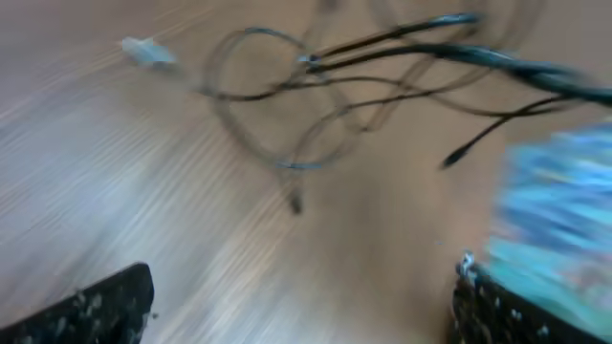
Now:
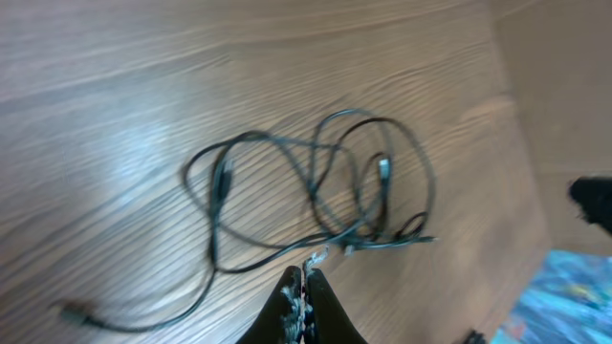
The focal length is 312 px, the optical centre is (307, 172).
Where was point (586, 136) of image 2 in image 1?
[503, 29]
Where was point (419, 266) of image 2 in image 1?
[388, 226]
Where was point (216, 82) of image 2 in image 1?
[64, 134]
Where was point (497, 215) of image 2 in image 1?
[450, 140]
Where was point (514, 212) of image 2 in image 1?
[466, 130]
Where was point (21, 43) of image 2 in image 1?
out of view
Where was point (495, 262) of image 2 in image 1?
[465, 186]
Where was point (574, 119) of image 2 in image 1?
[486, 18]
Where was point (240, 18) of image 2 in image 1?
[64, 48]
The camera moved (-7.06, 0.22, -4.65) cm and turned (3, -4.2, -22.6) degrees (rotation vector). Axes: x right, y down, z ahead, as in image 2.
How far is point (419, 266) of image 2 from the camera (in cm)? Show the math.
Match in image 1: (388, 226)
Lens distortion: small
With the camera's turn undone = (388, 226) rotated by (-3, 4.2, 22.6) degrees = (382, 276)
Disparity in x = 382 - 419 = -37 px
Pixels from centre = 382 - 307 = 75 px
Depth = (focal length × move right - pixels from centre × move ahead) / disparity = (312 × (-7.06) - 75 × (-4.65)) / (-37) = (-2202.72 - (-348.75)) / (-37) = -1853.97 / (-37) = 50.1 cm
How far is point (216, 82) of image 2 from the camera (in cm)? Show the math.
Match in image 1: (64, 134)
Lens distortion: small
With the camera's turn undone = (64, 134) rotated by (-3, 4.2, 22.6) degrees = (128, 71)
Disparity in x = 128 - 216 = -88 px
Pixels from centre = 128 - 307 = -179 px
Depth = (focal length × move right - pixels from centre × move ahead) / disparity = (312 × (-7.06) - (-179) × (-4.65)) / (-88) = (-2202.72 - 832.35) / (-88) = -3035.07 / (-88) = 34.5 cm
